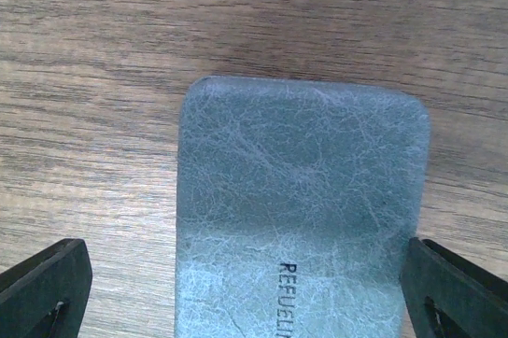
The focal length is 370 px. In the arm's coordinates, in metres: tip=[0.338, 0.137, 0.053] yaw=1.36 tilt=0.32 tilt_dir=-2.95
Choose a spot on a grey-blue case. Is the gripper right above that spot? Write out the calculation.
Grey-blue case: at (301, 174)
Going straight down, the gripper lands at: (248, 253)
Gap right in the picture ≈ 0.013 m
Gap up in the picture ≈ 0.023 m
Picture right, in the arm's axes = (cos(yaw), sin(yaw)) = (cos(1.36), sin(1.36)) = (0.209, 0.978)
Picture up, in the arm's axes = (-sin(yaw), cos(yaw)) = (-0.978, 0.209)
Move = gap right * picture right + gap up * picture up = 0.013 * (0.209, 0.978) + 0.023 * (-0.978, 0.209) = (-0.020, 0.018) m
Goal = tip + move = (0.338, 0.137) + (-0.020, 0.018) = (0.318, 0.155) m
Length of the move = sqrt((-0.020)^2 + 0.018^2) = 0.027 m
Lined up (within 0.02 m)? 0.027 >= 0.02, so no
